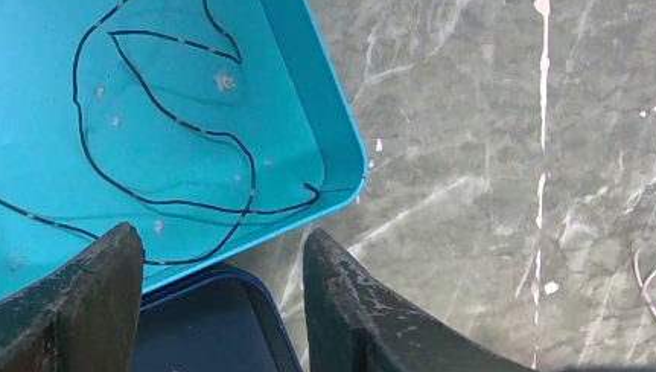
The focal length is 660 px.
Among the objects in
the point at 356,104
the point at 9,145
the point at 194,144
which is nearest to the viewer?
the point at 9,145

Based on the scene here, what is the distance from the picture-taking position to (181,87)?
315mm

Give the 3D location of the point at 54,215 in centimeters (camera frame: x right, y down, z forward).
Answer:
(-12.6, 1.4, 29.1)

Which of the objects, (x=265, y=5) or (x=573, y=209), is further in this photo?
(x=573, y=209)

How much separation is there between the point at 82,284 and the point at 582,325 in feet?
1.145

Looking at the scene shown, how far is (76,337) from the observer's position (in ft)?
0.277

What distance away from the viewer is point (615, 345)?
0.399m

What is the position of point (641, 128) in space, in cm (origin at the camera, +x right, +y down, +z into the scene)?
(18.4, -3.5, 41.3)

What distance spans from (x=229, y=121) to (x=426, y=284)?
0.445ft

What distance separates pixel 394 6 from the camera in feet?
1.180

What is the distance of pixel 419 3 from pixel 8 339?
0.323 metres

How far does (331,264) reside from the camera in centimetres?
11.7

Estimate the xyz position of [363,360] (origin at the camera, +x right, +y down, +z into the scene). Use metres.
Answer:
(0.004, 0.020, 0.078)

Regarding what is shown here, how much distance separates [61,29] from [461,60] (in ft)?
0.699

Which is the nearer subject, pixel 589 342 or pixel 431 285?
pixel 431 285

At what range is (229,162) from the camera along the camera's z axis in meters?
0.321

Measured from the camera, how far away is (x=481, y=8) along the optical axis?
14.90 inches

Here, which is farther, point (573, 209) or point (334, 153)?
point (573, 209)

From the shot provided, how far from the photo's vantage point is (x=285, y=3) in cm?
29.7

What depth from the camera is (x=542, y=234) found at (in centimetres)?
38.5

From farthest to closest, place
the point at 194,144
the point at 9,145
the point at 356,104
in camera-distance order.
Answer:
the point at 356,104 → the point at 194,144 → the point at 9,145

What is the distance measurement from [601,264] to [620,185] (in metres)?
0.048

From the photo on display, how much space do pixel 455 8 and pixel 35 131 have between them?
0.233 meters
